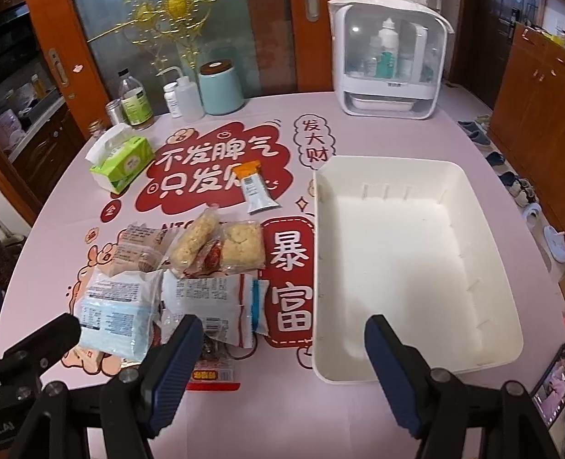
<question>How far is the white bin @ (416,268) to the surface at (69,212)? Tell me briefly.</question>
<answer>75.3cm</answer>
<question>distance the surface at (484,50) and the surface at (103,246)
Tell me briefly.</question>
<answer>Just about 345.7cm.</answer>
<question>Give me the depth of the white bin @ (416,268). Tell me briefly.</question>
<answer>Roughly 38.1cm.</answer>
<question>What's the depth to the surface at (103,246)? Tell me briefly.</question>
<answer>46.6cm.</answer>
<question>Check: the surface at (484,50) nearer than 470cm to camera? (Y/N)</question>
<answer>Y</answer>
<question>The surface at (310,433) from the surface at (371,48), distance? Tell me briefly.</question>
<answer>Looks like 72.2cm.</answer>
